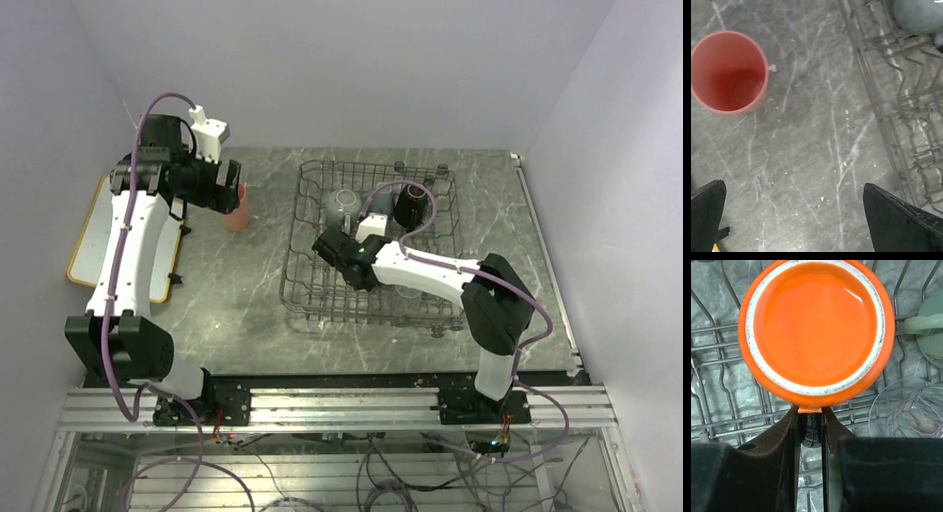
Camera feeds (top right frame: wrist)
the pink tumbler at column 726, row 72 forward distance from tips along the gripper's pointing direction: 23.0 centimeters
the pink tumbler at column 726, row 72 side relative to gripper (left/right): left
